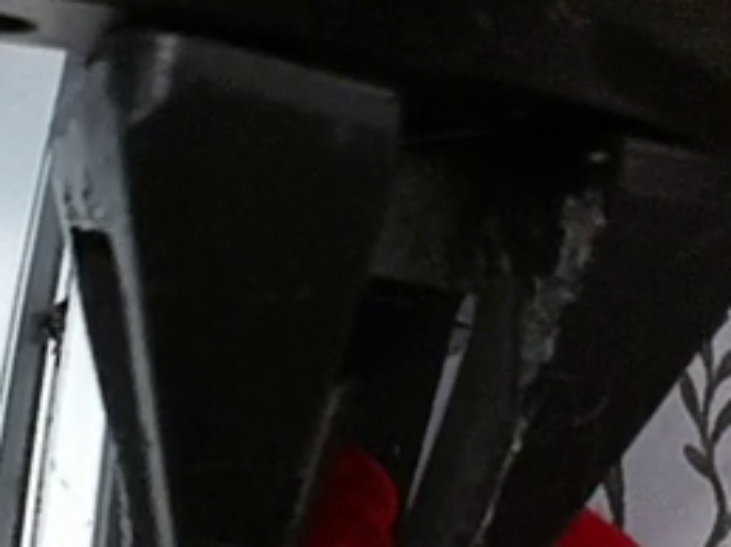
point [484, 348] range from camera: 8 cm
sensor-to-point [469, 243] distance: 9 cm
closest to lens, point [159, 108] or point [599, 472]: point [159, 108]
